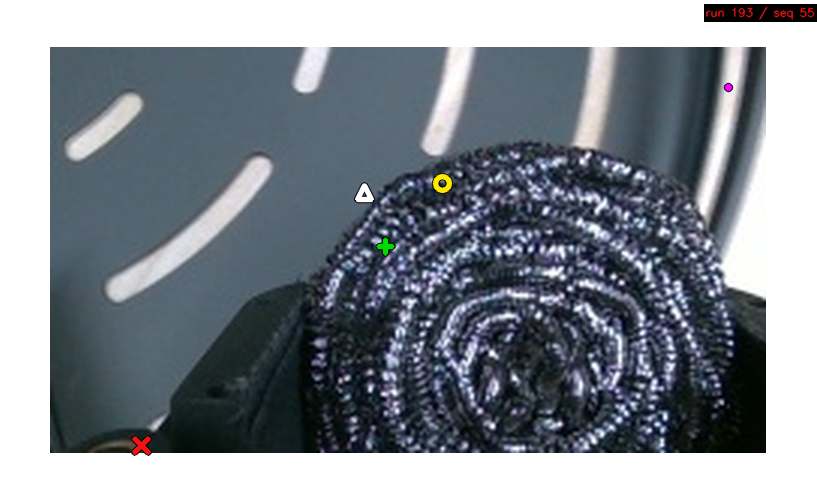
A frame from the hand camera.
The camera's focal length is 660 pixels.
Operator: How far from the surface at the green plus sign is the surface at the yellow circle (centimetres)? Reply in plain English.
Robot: Around 1 cm, point to point.
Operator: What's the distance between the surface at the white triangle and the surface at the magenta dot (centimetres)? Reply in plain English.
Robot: It comes to 11 cm.
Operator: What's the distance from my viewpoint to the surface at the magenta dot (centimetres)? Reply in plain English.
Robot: About 18 cm from the camera.
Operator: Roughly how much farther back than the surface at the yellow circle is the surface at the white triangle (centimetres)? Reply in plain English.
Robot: The gap is 11 cm.
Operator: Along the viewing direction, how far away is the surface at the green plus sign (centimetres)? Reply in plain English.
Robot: Depth: 7 cm.
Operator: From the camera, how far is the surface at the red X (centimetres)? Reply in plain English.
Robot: Estimated at 7 cm.
